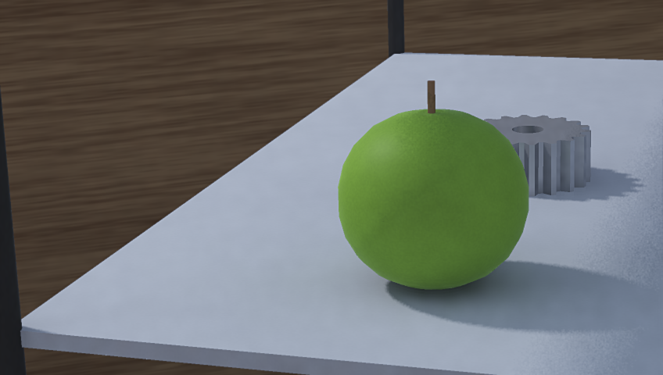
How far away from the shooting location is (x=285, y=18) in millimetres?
1055

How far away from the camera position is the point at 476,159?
1.588ft

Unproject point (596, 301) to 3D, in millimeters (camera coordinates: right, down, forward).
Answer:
(82, 35, 495)

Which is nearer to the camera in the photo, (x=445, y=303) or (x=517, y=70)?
(x=445, y=303)

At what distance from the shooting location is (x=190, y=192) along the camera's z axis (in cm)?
106.6

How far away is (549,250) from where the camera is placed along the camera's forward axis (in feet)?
1.785

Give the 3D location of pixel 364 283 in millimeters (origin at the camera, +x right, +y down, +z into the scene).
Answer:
(11, 31, 517)

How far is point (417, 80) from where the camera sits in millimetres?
816

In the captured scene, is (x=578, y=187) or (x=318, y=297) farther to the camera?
(x=578, y=187)

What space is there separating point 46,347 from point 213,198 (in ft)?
0.480

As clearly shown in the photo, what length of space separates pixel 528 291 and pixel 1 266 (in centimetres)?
16.4

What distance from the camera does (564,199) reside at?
0.602 meters

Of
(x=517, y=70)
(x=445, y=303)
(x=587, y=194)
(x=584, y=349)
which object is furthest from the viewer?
(x=517, y=70)

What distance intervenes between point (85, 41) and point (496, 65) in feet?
0.988

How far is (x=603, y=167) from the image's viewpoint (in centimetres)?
64.4

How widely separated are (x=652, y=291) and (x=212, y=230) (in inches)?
6.45

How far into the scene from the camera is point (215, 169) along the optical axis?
106.7 cm

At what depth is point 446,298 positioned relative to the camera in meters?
0.502

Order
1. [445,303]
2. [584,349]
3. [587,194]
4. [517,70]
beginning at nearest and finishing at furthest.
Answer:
[584,349]
[445,303]
[587,194]
[517,70]

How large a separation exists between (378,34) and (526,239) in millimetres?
537

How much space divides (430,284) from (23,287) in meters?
0.600

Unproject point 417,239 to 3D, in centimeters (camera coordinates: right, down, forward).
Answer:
(2.6, 1.6, 48.2)

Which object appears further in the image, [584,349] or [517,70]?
[517,70]
